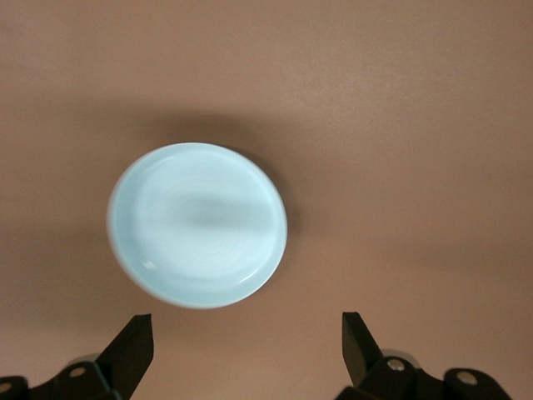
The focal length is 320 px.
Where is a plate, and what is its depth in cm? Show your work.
Location: (196, 218)
Edge pixels: (107, 225), (286, 225)
Size in the image = 286 - 107 = 179 px
Real size ≈ 18.8 cm
Depth = focal length · real size / size in the image = 320 · 18.8 / 179 = 33.6 cm
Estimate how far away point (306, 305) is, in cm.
37.3
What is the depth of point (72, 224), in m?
0.348
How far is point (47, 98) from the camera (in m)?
0.310
